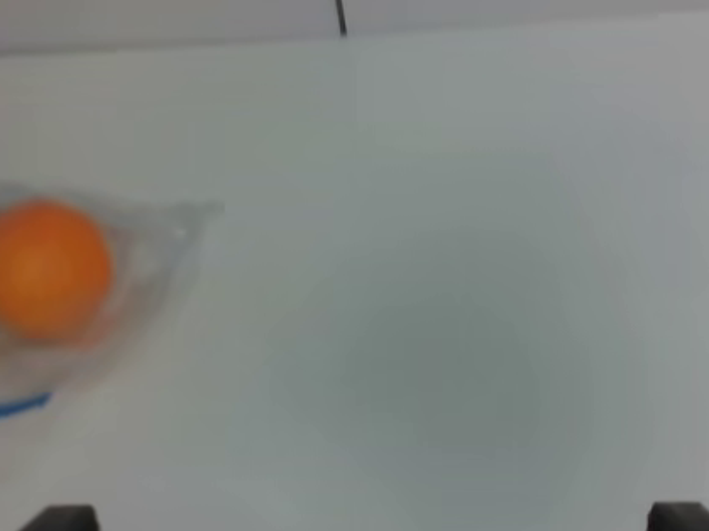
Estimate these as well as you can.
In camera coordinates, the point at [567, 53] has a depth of 27 inches.
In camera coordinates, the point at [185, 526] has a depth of 19 inches.
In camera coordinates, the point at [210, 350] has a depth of 22 inches.
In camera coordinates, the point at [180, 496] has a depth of 20 inches.
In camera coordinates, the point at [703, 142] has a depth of 24 inches.
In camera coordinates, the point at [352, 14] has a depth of 28 inches.
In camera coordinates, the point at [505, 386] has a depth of 20 inches.
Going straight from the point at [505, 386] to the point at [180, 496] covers 7 inches.
